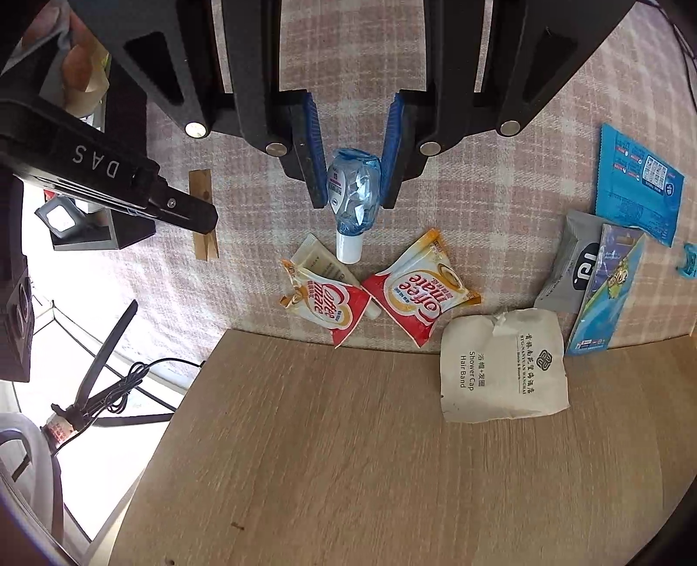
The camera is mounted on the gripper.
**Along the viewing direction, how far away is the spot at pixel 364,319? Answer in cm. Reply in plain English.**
From the viewpoint of this photo, the spot at pixel 364,319 is 19.2 cm away.

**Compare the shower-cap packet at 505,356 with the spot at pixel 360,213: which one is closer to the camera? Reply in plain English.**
From the camera's viewpoint, the closer of the shower-cap packet at 505,356 and the spot at pixel 360,213 is the spot at pixel 360,213.

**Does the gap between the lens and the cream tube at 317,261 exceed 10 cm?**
Yes

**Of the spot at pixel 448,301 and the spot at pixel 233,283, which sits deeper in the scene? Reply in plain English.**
Between the spot at pixel 233,283 and the spot at pixel 448,301, the one that lies farther from the camera is the spot at pixel 233,283.

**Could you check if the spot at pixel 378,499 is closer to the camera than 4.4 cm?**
No

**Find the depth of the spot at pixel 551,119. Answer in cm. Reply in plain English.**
The spot at pixel 551,119 appears at a camera distance of 11.1 cm.

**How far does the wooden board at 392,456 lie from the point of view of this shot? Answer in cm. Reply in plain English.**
The range from the camera to the wooden board at 392,456 is 12.7 cm.

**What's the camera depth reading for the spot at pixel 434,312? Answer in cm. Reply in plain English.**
The z-distance from the camera to the spot at pixel 434,312 is 17.1 cm.

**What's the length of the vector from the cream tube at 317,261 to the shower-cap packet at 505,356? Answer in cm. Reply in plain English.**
Measured in 3D, the distance from the cream tube at 317,261 to the shower-cap packet at 505,356 is 14.1 cm.

